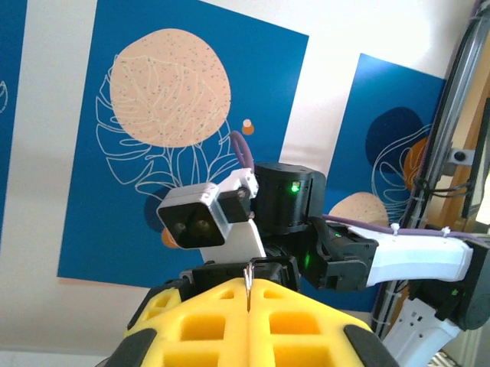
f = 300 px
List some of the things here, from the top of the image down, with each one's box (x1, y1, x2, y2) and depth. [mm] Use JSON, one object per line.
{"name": "blue abstract art poster", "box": [58, 0, 308, 287], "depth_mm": 602}
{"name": "metal pole", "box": [373, 6, 490, 339], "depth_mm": 686}
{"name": "blue abstract art poster", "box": [308, 54, 444, 311], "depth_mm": 701}

